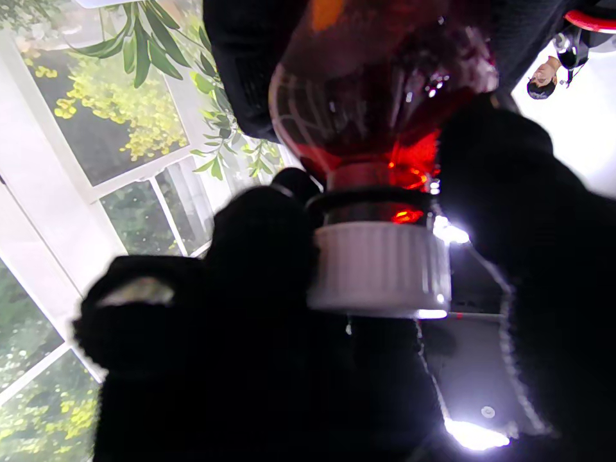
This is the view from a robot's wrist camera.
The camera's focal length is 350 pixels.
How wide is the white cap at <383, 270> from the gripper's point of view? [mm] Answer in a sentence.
Edge to edge, the white cap at <383, 270> spans 18 millimeters.

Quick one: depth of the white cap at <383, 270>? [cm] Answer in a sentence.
The estimated depth of the white cap at <383, 270> from the camera is 6.6 centimeters.

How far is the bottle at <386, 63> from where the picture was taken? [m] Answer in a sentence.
In camera coordinates, the bottle at <386, 63> has a depth of 0.079 meters.

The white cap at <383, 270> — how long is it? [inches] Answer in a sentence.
At its longest, the white cap at <383, 270> measures roughly 1.0 inches.

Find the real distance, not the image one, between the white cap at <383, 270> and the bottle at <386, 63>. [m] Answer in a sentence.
Measured in 3D, the distance from the white cap at <383, 270> to the bottle at <386, 63> is 0.047 meters.

